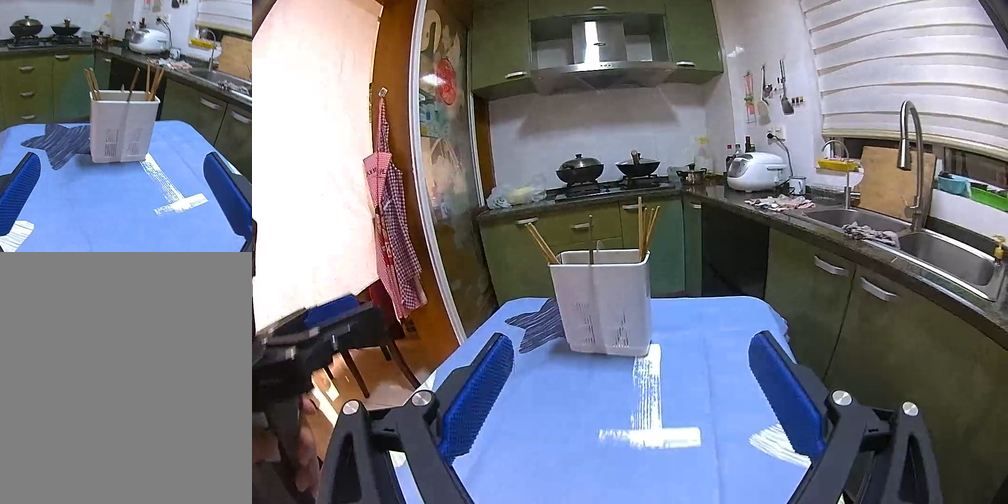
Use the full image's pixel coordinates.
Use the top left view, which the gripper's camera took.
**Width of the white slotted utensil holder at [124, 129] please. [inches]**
Just about 5.4 in.

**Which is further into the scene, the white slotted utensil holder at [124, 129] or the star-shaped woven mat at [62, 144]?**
The farther one is the star-shaped woven mat.

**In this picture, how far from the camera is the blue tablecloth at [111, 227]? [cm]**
Roughly 28.6 cm.

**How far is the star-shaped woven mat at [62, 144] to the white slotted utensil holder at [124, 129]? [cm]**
~18.4 cm

